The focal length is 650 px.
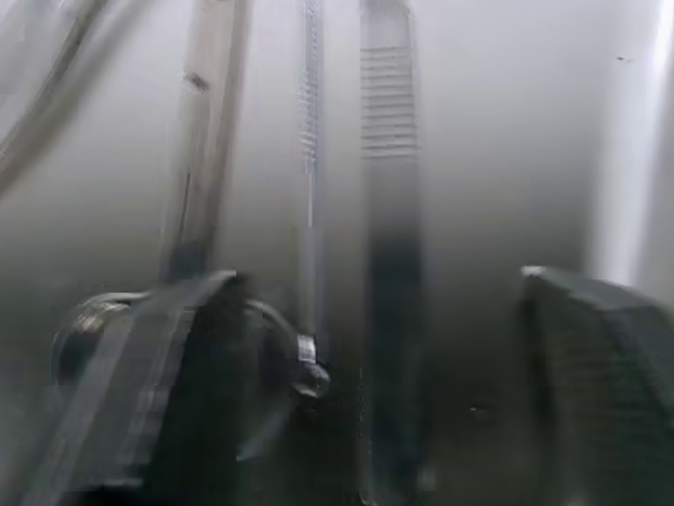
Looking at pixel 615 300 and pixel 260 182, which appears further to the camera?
pixel 260 182

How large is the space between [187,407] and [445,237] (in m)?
0.060

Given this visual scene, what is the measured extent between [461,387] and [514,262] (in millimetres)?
23

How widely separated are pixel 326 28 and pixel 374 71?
0.049ft

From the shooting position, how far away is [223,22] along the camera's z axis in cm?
13.0

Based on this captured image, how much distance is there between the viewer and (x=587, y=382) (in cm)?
7.9

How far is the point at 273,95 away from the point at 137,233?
0.120 ft

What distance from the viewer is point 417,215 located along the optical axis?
4.48 inches

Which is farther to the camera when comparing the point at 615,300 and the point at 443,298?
the point at 443,298

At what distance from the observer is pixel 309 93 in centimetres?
12.3

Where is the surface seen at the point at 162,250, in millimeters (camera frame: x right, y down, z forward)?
(-32, -1, 117)

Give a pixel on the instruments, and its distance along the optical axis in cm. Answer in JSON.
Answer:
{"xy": [385, 105], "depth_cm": 11.8}

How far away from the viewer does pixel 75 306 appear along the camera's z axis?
10.5 centimetres

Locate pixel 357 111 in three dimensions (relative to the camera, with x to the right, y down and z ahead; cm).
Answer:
(0.4, -2.6, 12.1)

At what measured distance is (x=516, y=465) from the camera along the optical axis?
9.4cm

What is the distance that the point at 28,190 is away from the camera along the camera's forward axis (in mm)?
123

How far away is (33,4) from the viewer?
0.136 metres
